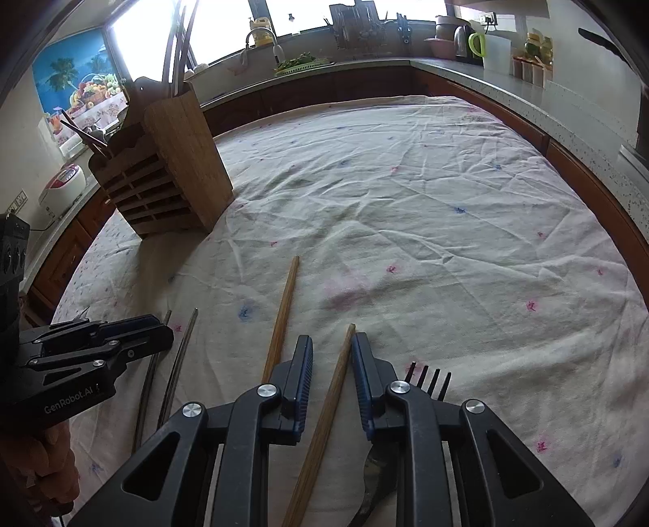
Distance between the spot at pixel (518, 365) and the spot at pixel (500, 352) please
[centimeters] About 1.4 cm.
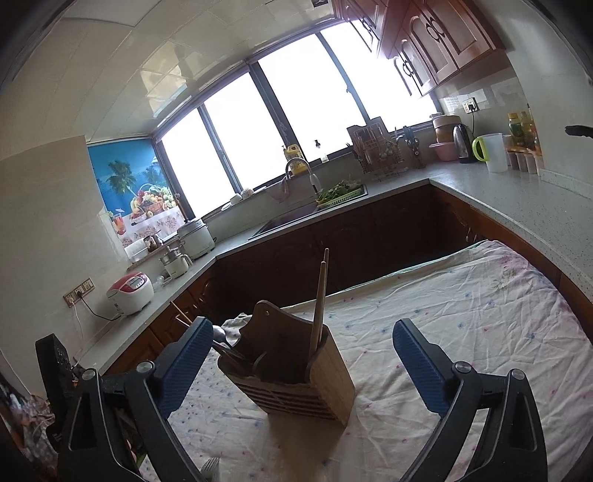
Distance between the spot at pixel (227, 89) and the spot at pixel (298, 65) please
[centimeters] About 71.0 cm.
